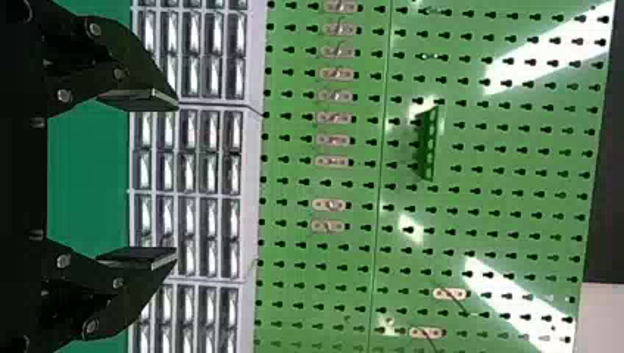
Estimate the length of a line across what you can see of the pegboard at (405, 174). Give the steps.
Physical span ≈ 75.8 cm
Endpoints: (264, 169), (592, 182)
Span in pixels = sqrt((592 - 264)^2 + (182 - 169)^2) = 328 px
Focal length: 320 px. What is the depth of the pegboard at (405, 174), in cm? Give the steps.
Distance = focal length * physical span / span in pixels = 320 * 75.8 / 328 = 74.0 cm
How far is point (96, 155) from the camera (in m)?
0.509
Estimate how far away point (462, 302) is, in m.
0.756
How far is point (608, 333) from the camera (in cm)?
88.8
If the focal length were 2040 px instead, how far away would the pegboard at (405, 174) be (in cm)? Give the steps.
Distance = focal length * physical span / span in pixels = 2040 * 75.8 / 328 = 471.4 cm
